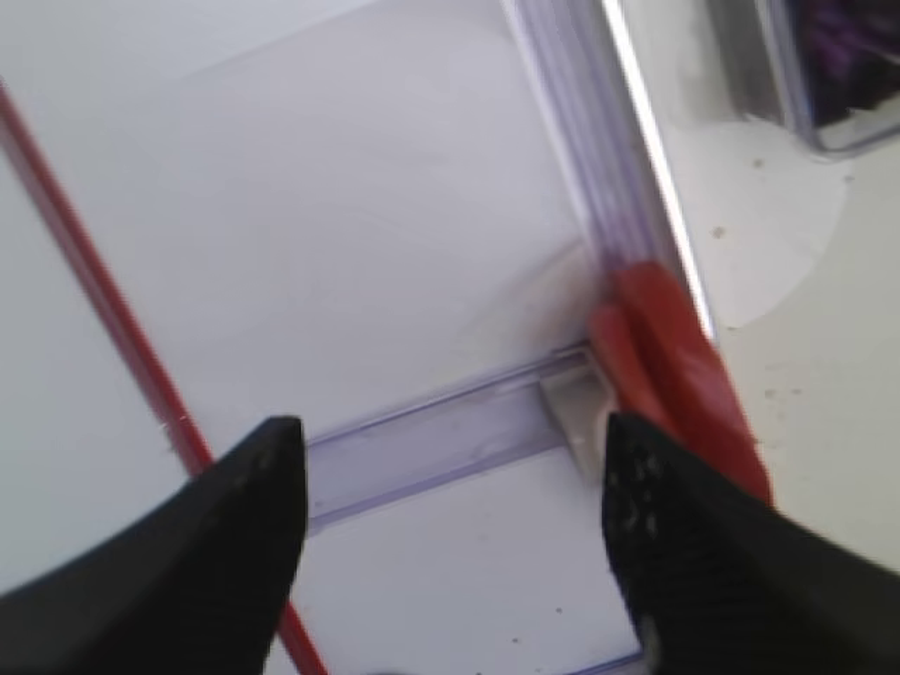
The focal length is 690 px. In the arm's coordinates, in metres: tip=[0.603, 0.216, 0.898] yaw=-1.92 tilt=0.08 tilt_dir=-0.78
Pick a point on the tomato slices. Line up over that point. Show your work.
Tomato slices: pixel (675, 381)
Where the gripper would land: (439, 285)
Error right in the image ≈ 0.060 m
Error up in the image ≈ -0.010 m
Image right, in the arm's axes = (cos(yaw), sin(yaw)) = (cos(-1.92), sin(-1.92)) = (-0.342, -0.940)
Image up, in the arm's axes = (-sin(yaw), cos(yaw)) = (0.940, -0.342)
Move = error right × image right + error up × image up = 0.060 × (-0.342, -0.940) + (-0.010) × (0.940, -0.342) = (-0.030, -0.053) m
Goal = tip + move = (0.603, 0.216) + (-0.030, -0.053) = (0.573, 0.163) m
Distance to move = √((-0.030)² + (-0.053)²) = 0.061 m
Already lined up (within 0.02 m)? 0.061 ≥ 0.02, so no
